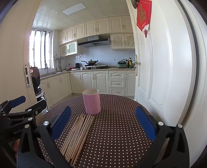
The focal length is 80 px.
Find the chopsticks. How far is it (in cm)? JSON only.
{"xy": [77, 137], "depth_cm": 22.5}
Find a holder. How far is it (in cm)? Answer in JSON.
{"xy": [92, 101], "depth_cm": 35.0}
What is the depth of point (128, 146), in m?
0.180
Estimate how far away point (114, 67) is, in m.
2.123
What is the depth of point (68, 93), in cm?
217.9
